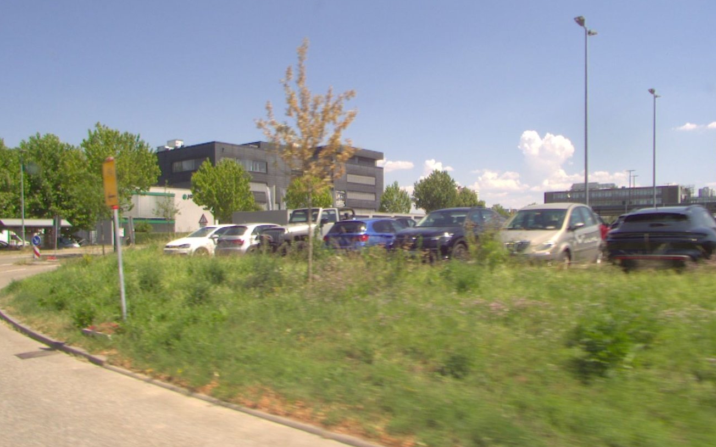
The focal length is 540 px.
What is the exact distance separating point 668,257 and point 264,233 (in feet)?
39.3

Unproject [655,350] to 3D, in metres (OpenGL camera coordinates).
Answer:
(3.05, -1.25, -5.43)

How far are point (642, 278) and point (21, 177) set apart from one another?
56.0 meters

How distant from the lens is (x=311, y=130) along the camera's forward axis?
942 cm

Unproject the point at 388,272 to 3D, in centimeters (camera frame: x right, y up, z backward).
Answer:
(56, -87, -988)

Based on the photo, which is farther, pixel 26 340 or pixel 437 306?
pixel 26 340

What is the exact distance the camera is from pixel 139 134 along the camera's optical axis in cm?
4169

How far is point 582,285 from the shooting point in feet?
29.3

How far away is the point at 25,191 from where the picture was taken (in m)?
45.8

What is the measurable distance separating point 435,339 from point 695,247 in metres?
5.85

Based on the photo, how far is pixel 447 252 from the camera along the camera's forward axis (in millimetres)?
12820

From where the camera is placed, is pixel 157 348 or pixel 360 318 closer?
pixel 157 348

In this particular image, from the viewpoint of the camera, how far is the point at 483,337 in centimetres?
600

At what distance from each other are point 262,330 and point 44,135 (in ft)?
192

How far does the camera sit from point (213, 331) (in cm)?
723

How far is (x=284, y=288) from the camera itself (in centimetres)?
953

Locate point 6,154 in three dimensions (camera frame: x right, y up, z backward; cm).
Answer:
(-3283, 619, -5134)

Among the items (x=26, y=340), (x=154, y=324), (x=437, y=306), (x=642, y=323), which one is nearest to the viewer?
(x=642, y=323)

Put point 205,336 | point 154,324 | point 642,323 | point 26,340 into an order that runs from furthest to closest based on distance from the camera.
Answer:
point 26,340
point 154,324
point 205,336
point 642,323

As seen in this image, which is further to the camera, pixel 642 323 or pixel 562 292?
pixel 562 292

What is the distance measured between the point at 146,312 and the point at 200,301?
133 centimetres

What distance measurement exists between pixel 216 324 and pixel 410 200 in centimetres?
7300

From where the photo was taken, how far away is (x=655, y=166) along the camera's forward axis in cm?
3854
